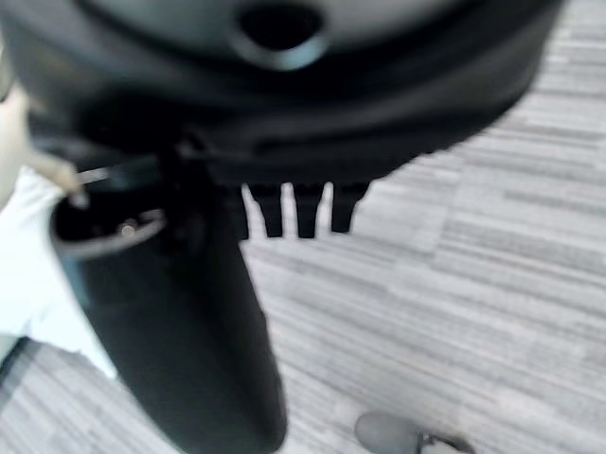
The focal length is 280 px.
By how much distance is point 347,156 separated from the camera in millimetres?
67

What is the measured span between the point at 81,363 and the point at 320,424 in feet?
2.507

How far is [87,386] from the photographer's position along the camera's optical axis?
82.4 centimetres

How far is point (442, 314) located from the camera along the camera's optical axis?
0.557 m

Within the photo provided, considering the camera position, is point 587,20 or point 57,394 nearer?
point 587,20

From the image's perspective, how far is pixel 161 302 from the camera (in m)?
0.066

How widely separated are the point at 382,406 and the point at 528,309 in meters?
0.319

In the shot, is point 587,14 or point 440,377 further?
point 587,14

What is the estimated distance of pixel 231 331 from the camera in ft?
0.265

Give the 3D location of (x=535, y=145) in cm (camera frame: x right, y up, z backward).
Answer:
(50.9, 19.8, -61.6)

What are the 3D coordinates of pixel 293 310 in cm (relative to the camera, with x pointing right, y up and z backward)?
(-1.9, -17.7, -67.8)

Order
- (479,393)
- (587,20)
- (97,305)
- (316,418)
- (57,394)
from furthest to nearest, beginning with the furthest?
(57,394) > (587,20) > (316,418) > (479,393) > (97,305)

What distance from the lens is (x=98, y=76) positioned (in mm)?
46

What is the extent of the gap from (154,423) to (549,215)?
717 mm

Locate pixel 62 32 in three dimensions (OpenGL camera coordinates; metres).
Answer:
(-0.035, 0.030, -0.041)

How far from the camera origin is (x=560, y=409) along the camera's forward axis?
44.5 cm

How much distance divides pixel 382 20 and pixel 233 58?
2.4 cm

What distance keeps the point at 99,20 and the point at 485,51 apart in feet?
0.199

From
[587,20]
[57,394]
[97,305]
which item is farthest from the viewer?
[57,394]

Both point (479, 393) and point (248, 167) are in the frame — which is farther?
point (479, 393)

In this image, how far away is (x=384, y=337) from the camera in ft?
1.901

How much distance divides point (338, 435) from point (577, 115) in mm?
832

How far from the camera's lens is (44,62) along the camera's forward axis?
0.151 ft
